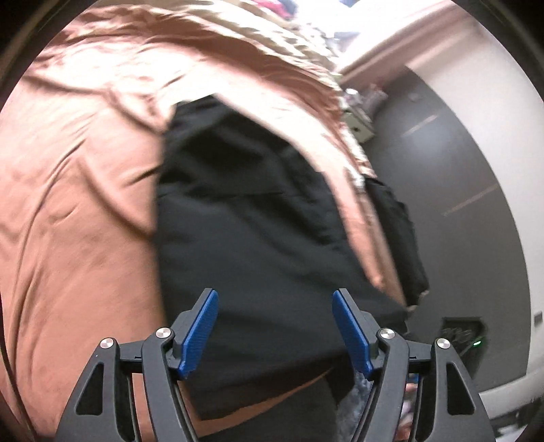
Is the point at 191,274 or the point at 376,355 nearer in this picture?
the point at 376,355

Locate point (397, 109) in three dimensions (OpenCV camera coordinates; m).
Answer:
(1.060, -1.061, 1.314)

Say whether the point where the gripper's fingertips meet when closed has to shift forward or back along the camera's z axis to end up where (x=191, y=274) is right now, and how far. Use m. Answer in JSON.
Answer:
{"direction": "forward", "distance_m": 0.057}

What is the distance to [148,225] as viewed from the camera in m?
0.213

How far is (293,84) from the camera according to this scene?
0.620m

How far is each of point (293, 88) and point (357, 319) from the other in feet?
2.579

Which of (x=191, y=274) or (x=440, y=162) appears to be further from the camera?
(x=440, y=162)

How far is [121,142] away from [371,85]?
1874 mm

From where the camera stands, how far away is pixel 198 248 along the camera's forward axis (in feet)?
0.673

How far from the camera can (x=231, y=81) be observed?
0.445 meters

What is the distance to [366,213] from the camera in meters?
0.552

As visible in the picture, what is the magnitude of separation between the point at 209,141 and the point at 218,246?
0.143 meters

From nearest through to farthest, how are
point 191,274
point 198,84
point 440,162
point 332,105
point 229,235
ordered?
point 191,274
point 229,235
point 198,84
point 332,105
point 440,162

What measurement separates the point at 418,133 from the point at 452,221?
2.394 feet

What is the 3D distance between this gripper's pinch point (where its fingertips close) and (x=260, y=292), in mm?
88

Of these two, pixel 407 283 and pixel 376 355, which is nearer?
pixel 376 355

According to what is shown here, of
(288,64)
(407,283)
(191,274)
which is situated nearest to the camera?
(191,274)

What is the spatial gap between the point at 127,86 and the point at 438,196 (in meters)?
1.700

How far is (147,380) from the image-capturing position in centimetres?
4.5

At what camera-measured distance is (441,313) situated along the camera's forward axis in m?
1.019

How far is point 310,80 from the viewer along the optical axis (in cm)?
64.0

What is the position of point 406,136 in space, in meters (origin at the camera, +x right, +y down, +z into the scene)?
(1.066, -0.781, 1.290)

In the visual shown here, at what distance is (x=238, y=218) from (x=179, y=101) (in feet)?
0.896

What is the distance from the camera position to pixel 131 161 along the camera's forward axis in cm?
22.9

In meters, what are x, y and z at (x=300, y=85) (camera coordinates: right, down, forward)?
(0.102, -0.555, 0.631)

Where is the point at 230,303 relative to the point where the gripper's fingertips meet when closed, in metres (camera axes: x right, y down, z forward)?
(-0.041, 0.031, 0.060)

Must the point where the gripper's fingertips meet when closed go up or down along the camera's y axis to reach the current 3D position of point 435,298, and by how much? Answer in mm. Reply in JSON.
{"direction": "down", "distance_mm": 408}
